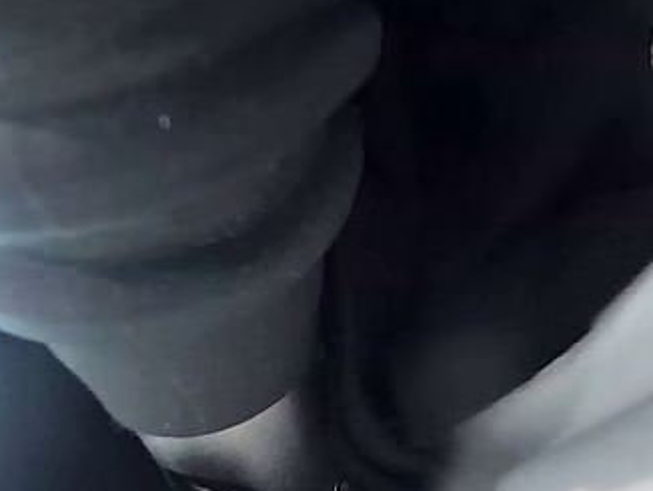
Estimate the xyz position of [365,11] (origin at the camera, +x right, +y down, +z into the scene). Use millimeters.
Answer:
(4, -21, 55)

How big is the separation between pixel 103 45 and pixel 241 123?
0.44 inches

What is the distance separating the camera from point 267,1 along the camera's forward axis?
0.048 meters

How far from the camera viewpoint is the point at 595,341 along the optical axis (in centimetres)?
7.7

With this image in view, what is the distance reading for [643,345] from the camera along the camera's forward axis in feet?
0.247

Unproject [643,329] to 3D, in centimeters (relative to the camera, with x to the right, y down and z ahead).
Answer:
(4.1, 1.1, 7.5)

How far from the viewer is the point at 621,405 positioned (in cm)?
7.7

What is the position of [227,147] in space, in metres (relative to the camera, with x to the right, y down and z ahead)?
(-0.008, -0.008, 0.050)

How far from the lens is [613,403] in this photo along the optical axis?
77 millimetres

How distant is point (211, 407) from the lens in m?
0.066

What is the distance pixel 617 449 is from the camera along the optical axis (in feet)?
0.251

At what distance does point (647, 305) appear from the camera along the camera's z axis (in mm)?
75

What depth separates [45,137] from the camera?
0.047m
